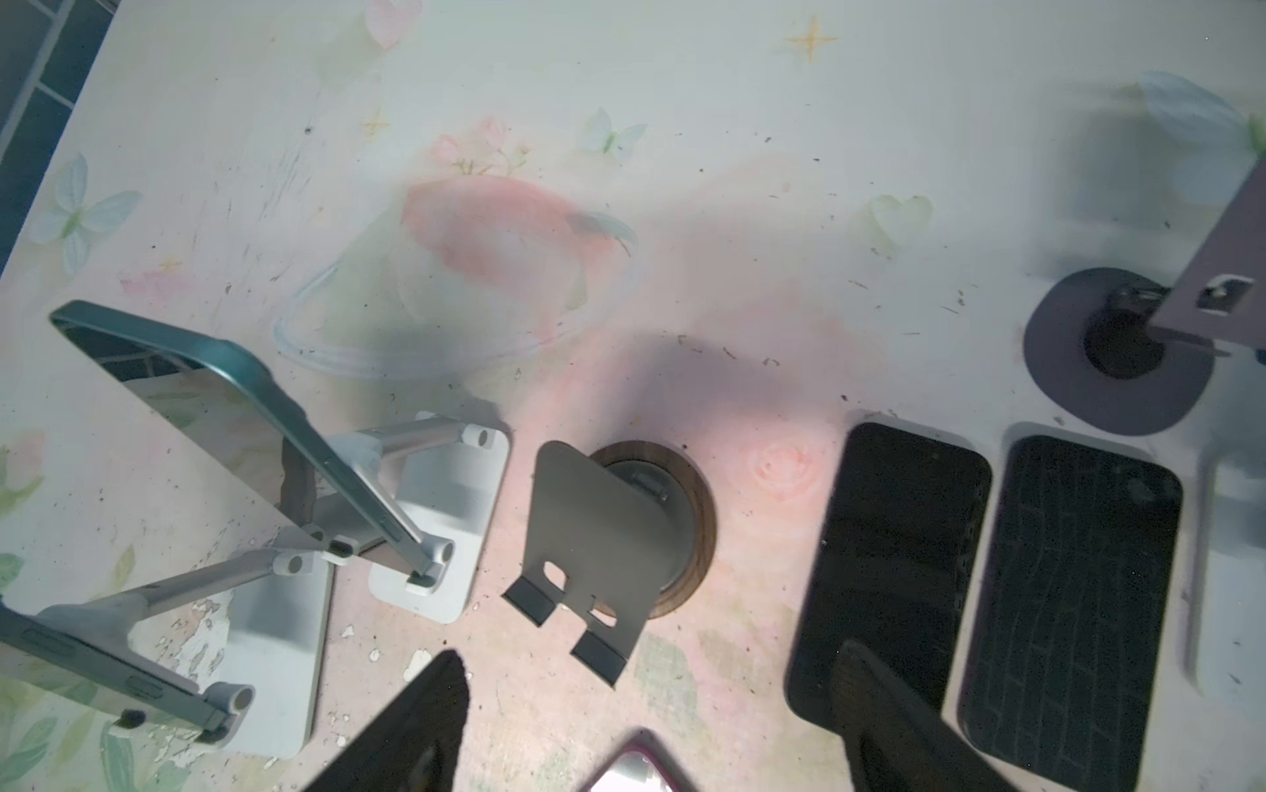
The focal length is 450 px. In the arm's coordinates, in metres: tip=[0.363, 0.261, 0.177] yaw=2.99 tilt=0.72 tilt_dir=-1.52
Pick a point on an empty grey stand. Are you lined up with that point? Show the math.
Empty grey stand: at (602, 543)
Spot straight below the gripper: (689, 581)
Error right in the picture ≈ -0.030 m
Error up in the picture ≈ 0.020 m
Picture right, in the arm's axes = (cos(yaw), sin(yaw)) = (cos(2.99), sin(2.99)) = (-0.989, 0.151)
Picture up, in the arm's axes = (-sin(yaw), cos(yaw)) = (-0.151, -0.989)
Move = error right × picture right + error up × picture up = -0.030 × (-0.989, 0.151) + 0.020 × (-0.151, -0.989) = (0.027, -0.024) m
Goal = tip + move = (0.363, 0.261) + (0.027, -0.024) = (0.390, 0.237) m
Length of the move = √(0.027² + (-0.024)²) = 0.036 m
Lined up (within 0.02 m)? 0.036 ≥ 0.02, so no
